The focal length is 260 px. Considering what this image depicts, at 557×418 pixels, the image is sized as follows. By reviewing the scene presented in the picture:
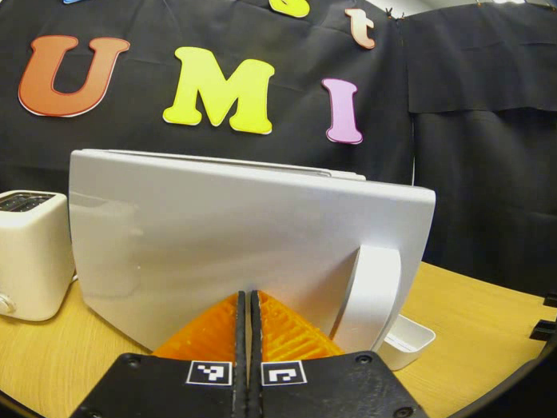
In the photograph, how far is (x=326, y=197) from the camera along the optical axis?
0.135 metres

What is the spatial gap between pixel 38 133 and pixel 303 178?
2.260 feet

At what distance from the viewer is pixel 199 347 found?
90 mm

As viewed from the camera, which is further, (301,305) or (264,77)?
(264,77)

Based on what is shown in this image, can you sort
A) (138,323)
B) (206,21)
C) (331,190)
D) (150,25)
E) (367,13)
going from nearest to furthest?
(331,190) → (138,323) → (150,25) → (206,21) → (367,13)

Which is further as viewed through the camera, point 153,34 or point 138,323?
point 153,34

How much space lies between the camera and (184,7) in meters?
0.524

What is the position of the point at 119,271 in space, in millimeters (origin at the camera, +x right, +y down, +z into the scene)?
(-141, 68, 193)

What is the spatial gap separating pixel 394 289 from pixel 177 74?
74.2cm

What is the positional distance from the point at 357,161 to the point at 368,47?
61.6 cm

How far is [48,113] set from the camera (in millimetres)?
402

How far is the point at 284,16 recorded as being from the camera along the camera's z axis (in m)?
0.690

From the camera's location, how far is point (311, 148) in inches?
31.99

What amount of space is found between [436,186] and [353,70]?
2.079ft

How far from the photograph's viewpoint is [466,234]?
33.77 inches

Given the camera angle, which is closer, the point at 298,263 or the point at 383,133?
the point at 298,263

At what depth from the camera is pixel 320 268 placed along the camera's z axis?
14.3cm

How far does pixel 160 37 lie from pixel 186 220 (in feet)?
2.389

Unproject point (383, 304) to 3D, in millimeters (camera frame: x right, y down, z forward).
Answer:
(55, 57, 117)

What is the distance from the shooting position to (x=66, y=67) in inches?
15.56

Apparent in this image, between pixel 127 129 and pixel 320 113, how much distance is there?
616mm

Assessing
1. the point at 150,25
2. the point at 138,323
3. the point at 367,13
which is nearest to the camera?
the point at 138,323

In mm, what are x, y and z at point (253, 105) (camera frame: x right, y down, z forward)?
(-71, -355, 710)
